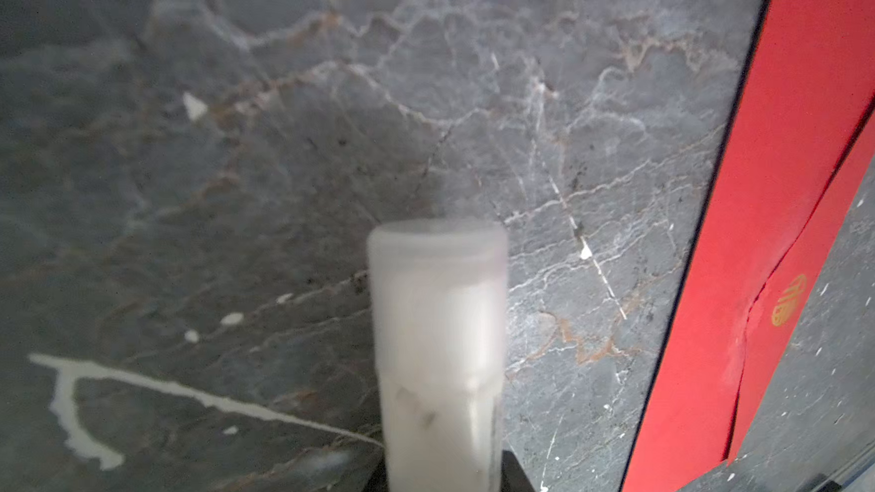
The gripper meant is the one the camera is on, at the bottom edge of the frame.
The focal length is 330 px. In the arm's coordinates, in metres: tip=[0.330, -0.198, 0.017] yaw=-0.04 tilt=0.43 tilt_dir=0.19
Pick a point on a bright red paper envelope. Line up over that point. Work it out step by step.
Bright red paper envelope: pixel (830, 51)
Where the gripper would land: (442, 476)
Offset right in the image ≈ 0.141 m
Offset up in the image ≈ 0.108 m
Image right, in the arm's axes = (cos(yaw), sin(yaw)) = (cos(-0.04), sin(-0.04)) = (0.999, -0.040)
Image up, in the arm's axes = (-sin(yaw), cos(yaw)) = (0.040, 0.999)
Move = offset right × image right + offset up × image up = 0.141 × (0.999, -0.040) + 0.108 × (0.040, 0.999) = (0.145, 0.102) m
Target = tip + move = (0.330, -0.198) + (0.145, 0.102) = (0.475, -0.096) m
Length of the move = √(0.145² + 0.102²) = 0.177 m
Lined up before moving (within 0.02 m)? 0.177 ≥ 0.02, so no
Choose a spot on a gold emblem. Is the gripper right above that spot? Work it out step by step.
Gold emblem: pixel (783, 310)
Where the gripper would land: (442, 476)
Offset right in the image ≈ 0.185 m
Offset up in the image ≈ 0.010 m
Image right, in the arm's axes = (cos(yaw), sin(yaw)) = (cos(-0.04), sin(-0.04)) = (0.999, -0.040)
Image up, in the arm's axes = (-sin(yaw), cos(yaw)) = (0.040, 0.999)
Move = offset right × image right + offset up × image up = 0.185 × (0.999, -0.040) + 0.010 × (0.040, 0.999) = (0.185, 0.003) m
Target = tip + move = (0.330, -0.198) + (0.185, 0.003) = (0.515, -0.195) m
Length of the move = √(0.185² + 0.003²) = 0.185 m
Lined up (within 0.02 m)? 0.185 ≥ 0.02, so no
